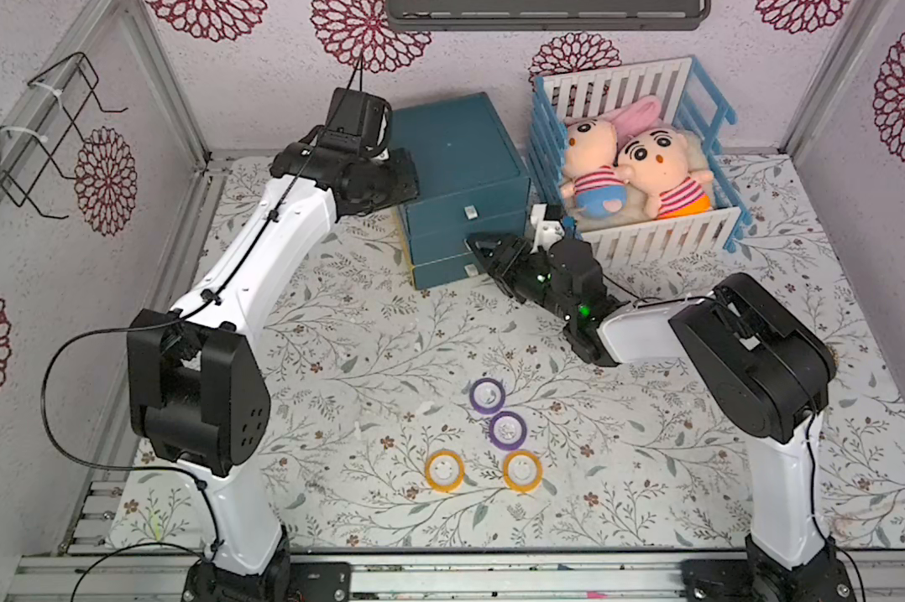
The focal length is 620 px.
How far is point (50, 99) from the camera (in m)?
0.796
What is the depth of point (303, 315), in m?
1.015
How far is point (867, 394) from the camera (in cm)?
92.8
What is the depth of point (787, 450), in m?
0.561
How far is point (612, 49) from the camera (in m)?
1.122
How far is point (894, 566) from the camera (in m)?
0.789
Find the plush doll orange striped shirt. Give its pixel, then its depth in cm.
(656, 162), 102.2 cm
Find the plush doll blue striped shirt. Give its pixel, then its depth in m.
(602, 194), 1.031 m
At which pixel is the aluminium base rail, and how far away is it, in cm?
(605, 594), 77.0 cm
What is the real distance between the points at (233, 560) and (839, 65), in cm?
116.9
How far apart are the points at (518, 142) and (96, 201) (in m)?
0.743
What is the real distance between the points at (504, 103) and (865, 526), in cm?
86.2
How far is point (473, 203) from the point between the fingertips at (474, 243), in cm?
7.2
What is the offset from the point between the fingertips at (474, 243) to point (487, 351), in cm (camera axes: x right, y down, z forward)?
2.0, 16.9, 1.4
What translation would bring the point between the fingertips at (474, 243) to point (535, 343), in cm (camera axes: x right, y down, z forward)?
9.5, 15.7, 1.9
